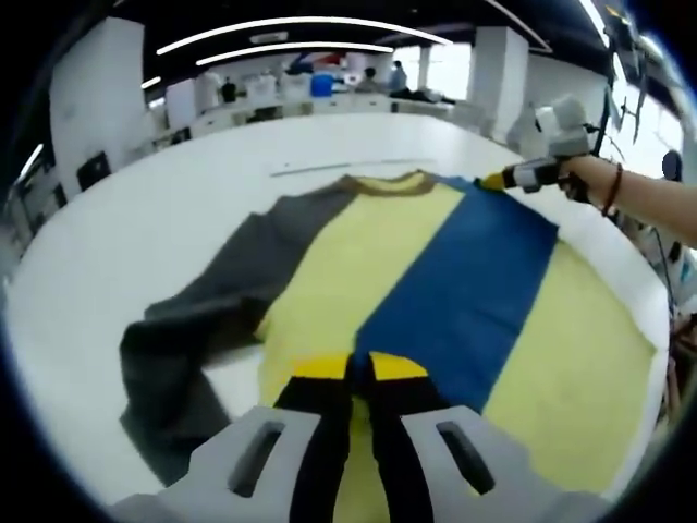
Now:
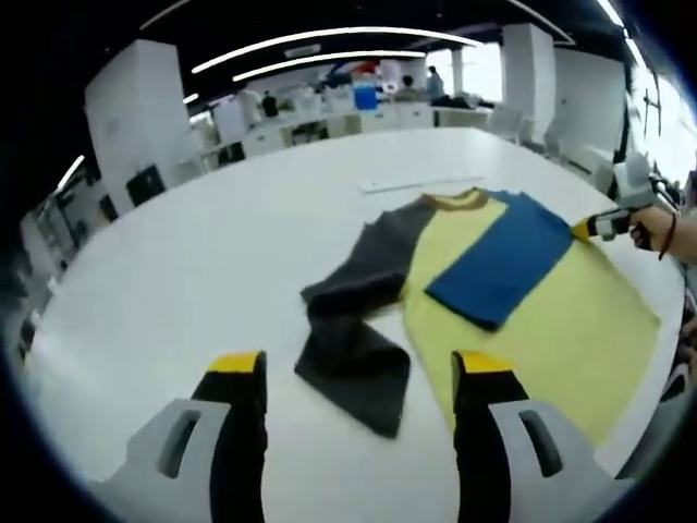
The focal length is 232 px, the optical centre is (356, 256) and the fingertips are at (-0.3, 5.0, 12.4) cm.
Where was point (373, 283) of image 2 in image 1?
[212, 312]
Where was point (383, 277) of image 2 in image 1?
[231, 303]
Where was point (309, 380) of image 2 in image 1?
[138, 442]
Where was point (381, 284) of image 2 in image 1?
[223, 314]
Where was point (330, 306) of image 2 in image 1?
[149, 345]
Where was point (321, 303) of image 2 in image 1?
[137, 339]
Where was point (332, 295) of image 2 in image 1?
[151, 328]
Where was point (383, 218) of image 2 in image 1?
[279, 206]
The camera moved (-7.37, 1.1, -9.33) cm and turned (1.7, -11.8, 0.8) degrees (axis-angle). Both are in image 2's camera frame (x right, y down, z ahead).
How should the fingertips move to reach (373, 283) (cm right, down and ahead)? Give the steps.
Match in image 1: (212, 312)
Lens distortion: too large to triangulate
Estimated depth ≈ 21.4 cm
Right of the camera = (x - centre x) · depth / focal length = (373 - 356) · 21.4 / 232 = 1.6 cm
Down from the camera = (y - centre y) · depth / focal length = (283 - 256) · 21.4 / 232 = 2.5 cm
Offset = (right, down, depth) - fingertips = (1.6, 2.5, 21.4) - (-0.3, 5.0, 12.4) = (1.9, -2.5, 9.0) cm
Would closing now pinch that exact spot? no
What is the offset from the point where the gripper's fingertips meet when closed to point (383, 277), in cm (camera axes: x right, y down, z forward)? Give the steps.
Match in image 1: (231, 303)
Lens distortion: too large to triangulate
Estimated depth ≈ 22.1 cm
Right of the camera = (x - centre x) · depth / focal length = (383 - 356) · 22.1 / 232 = 2.6 cm
Down from the camera = (y - centre y) · depth / focal length = (277 - 256) · 22.1 / 232 = 2.0 cm
Offset = (right, down, depth) - fingertips = (2.6, 2.0, 22.1) - (-0.3, 5.0, 12.4) = (2.9, -3.0, 9.7) cm
Would closing now pinch that exact spot? no
